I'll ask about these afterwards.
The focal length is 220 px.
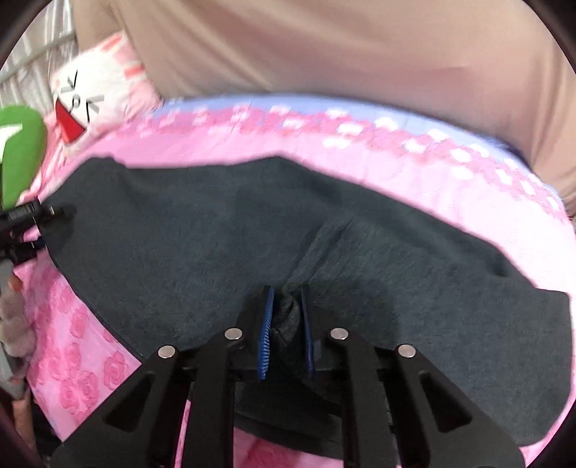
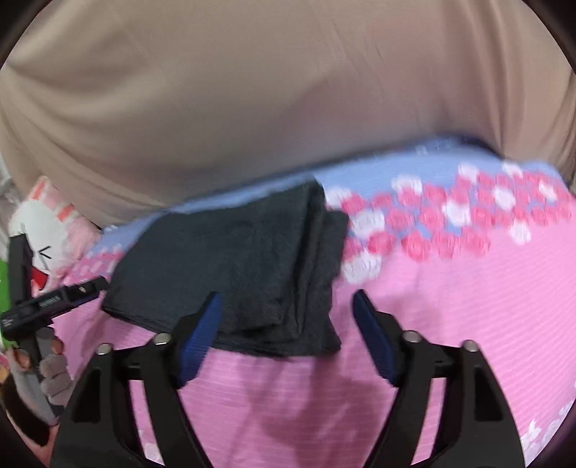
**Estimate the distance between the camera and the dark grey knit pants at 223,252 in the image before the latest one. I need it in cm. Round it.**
16 cm.

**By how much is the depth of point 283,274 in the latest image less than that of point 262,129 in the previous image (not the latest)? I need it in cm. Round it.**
16 cm.

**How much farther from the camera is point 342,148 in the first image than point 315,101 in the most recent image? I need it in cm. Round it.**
4 cm.

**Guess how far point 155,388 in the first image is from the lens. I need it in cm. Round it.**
5 cm.

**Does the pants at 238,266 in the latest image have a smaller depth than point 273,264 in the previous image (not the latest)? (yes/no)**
No.

